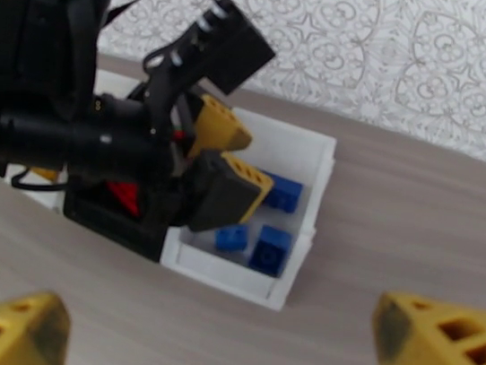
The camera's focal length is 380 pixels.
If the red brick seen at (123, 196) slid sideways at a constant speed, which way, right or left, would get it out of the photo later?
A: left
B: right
B

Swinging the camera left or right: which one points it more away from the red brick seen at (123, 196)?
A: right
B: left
A

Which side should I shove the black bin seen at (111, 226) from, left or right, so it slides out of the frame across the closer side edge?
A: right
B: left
A

